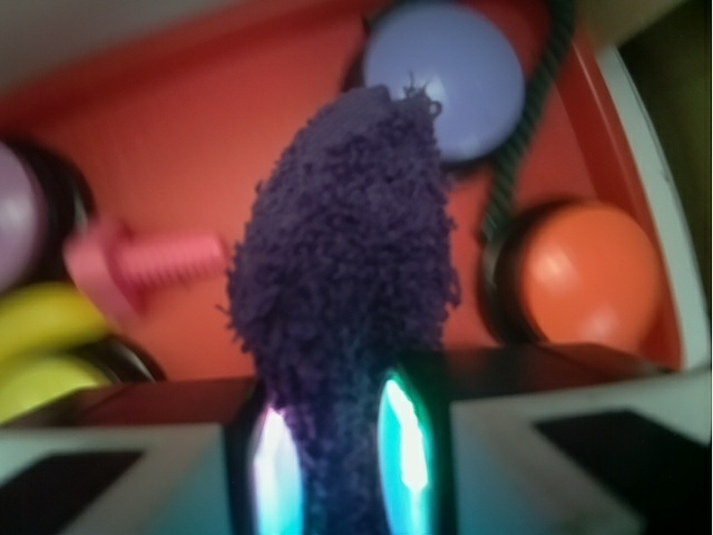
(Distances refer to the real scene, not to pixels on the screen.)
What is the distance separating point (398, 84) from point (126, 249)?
0.136 metres

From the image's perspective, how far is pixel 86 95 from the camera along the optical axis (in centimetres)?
17.0

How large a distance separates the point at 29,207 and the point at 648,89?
338mm

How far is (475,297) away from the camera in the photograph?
188 mm

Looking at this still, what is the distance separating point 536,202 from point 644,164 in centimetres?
8.7

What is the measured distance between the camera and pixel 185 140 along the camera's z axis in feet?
0.587

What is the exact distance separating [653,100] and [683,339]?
15.0 centimetres

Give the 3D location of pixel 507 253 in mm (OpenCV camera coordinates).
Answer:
(79, -9, 170)

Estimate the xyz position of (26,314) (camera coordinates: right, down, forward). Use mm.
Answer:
(-138, 19, 152)

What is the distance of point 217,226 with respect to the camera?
0.586ft

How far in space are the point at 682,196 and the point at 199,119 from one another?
286mm

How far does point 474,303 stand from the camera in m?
0.188

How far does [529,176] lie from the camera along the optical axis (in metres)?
0.189

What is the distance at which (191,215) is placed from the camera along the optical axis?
7.01 inches

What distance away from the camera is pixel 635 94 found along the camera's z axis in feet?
0.674

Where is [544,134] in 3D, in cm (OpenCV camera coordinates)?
(11.0, -7.4, 19.0)

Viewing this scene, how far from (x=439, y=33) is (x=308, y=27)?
0.228 feet

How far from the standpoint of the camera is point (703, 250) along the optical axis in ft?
0.680
